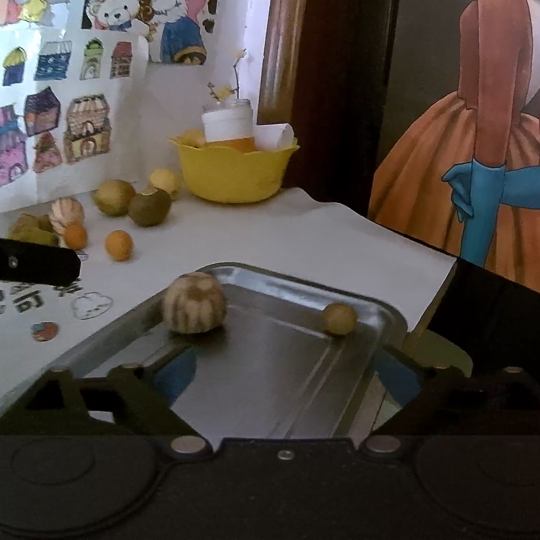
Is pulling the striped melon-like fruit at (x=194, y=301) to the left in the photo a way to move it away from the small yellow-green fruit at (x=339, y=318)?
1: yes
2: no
1
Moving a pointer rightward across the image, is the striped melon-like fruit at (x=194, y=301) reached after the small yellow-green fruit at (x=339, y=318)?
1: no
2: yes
1
